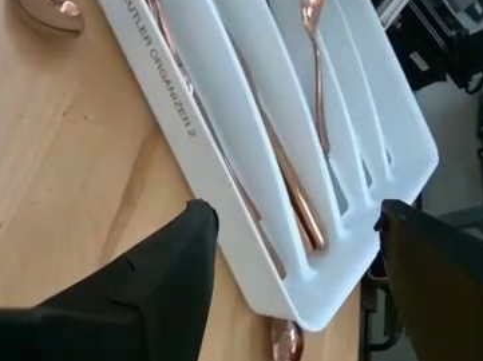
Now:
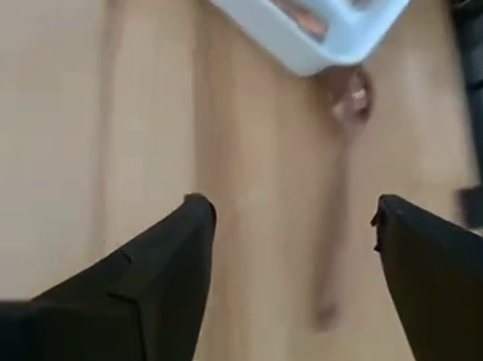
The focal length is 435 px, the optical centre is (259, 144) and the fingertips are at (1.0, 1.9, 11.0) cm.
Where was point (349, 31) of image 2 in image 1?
[304, 285]
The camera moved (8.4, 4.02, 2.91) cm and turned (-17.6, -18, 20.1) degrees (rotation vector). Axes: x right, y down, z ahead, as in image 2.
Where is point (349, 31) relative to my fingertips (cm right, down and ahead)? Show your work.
Same point in image 1: (304, 285)
Lens distortion: small
Without the rotation = (304, 285) rotated by (17.6, 18, -20.1) degrees = (471, 105)
Shift in x = 471 - 349 = 122 px
Pixels from centre = 471 - 259 = 212 px
Depth = (focal length * move right - pixels from centre * move ahead) / shift = (435 * 8.4 - 212 * 2.91) / 122 = (3654 - 616.92) / 122 = 3037.08 / 122 = 24.9 cm
Right of the camera = (x - centre x) * depth / focal length = (349 - 259) * 24.9 / 435 = 5.2 cm
Down from the camera = (y - centre y) * depth / focal length = (31 - 144) * 24.9 / 435 = -6.5 cm
From the fingertips = (right, down, depth) - fingertips = (5.2, -6.5, 24.9) - (1.0, 1.9, 11.0) = (4.2, -8.4, 13.9) cm
If I closed now, would that point be between the fingertips? no
